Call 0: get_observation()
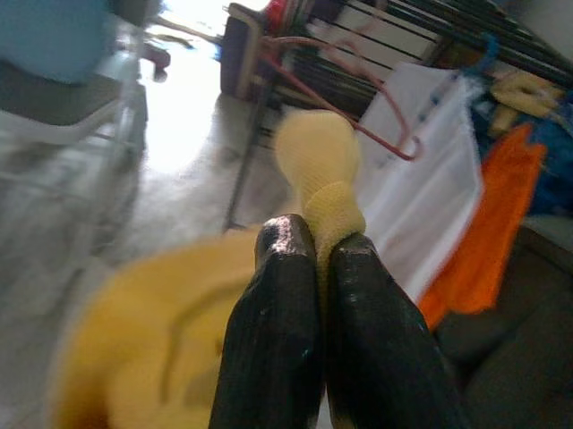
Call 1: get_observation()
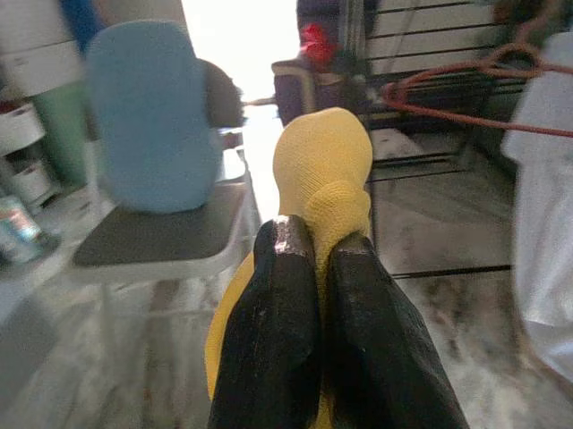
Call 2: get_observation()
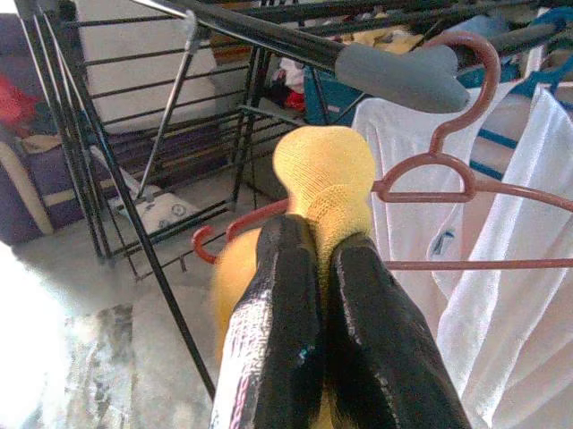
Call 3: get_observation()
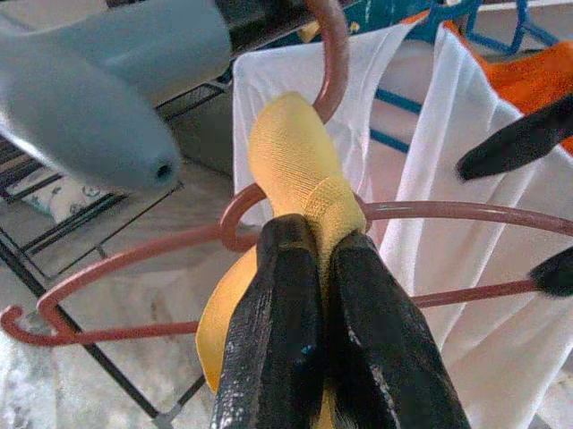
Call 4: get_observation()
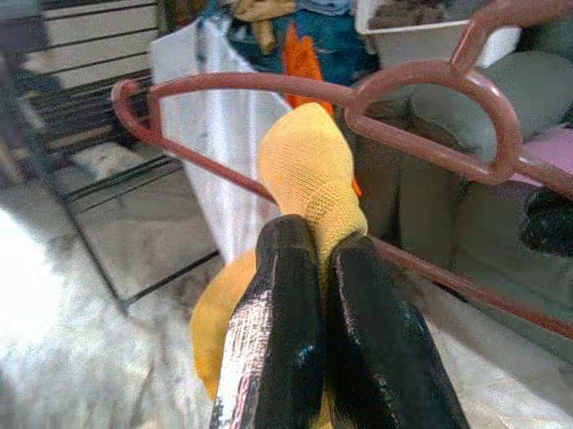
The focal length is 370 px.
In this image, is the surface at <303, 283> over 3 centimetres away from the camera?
yep
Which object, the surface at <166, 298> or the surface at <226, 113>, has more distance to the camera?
the surface at <166, 298>
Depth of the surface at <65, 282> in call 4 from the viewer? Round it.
approximately 116 centimetres
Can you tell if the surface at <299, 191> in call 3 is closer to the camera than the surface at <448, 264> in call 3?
yep
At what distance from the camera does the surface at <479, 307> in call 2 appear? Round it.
approximately 44 centimetres
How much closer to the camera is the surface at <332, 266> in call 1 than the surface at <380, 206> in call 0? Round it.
63 centimetres
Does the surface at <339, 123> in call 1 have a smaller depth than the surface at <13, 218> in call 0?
yep
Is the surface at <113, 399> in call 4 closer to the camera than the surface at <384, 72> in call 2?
nope
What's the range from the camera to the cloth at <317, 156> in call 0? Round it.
approximately 10 centimetres
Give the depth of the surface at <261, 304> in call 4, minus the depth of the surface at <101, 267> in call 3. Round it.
-10 centimetres
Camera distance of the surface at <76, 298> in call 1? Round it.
approximately 117 centimetres
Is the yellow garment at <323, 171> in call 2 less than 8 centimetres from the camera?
nope
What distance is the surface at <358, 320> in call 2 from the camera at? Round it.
approximately 6 centimetres
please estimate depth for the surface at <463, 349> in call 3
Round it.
approximately 40 centimetres
